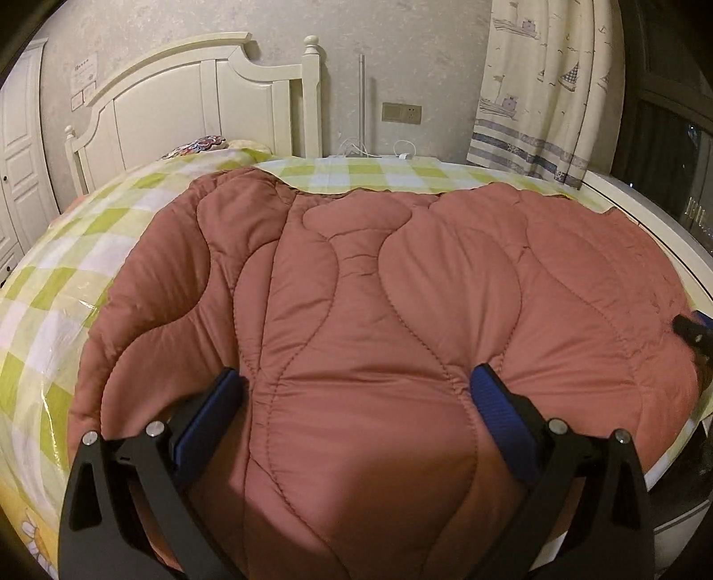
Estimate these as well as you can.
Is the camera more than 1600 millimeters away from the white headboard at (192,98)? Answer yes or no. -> no
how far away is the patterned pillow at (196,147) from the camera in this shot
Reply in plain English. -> Approximately 736 millimeters.
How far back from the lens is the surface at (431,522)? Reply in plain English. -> That's 67 millimeters.
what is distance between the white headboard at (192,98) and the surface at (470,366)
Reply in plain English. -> Straight line: 1349 millimeters.
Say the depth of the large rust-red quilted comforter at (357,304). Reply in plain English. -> Somewhere near 122 millimeters.
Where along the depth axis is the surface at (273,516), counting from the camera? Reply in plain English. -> 67 millimeters or so.
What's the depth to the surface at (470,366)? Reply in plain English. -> The camera is 111 millimeters from the surface at (470,366).
